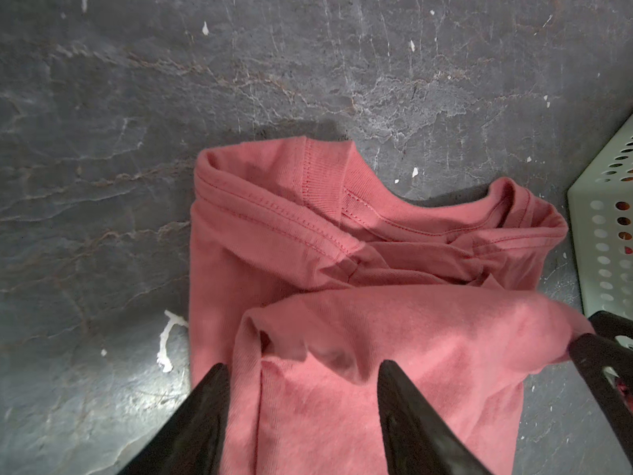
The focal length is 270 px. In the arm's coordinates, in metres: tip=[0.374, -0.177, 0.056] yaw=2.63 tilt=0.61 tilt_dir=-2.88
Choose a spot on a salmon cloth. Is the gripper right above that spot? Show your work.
Salmon cloth: pixel (400, 333)
Going straight down, the gripper lands at: (285, 361)
Offset right in the image: about 0.044 m
Offset up in the image: about 0.010 m
Image right, in the arm's axes = (cos(yaw), sin(yaw)) = (cos(2.63), sin(2.63)) = (-0.872, 0.490)
Image up, in the arm's axes = (-sin(yaw), cos(yaw)) = (-0.490, -0.872)
Move = offset right * image right + offset up * image up = 0.044 * (-0.872, 0.490) + 0.010 * (-0.490, -0.872) = (-0.043, 0.013) m
Target = tip + move = (0.374, -0.177) + (-0.043, 0.013) = (0.331, -0.164) m
Length of the move = sqrt((-0.043)^2 + 0.013^2) = 0.045 m
Lined up (within 0.02 m)? 0.045 >= 0.02, so no
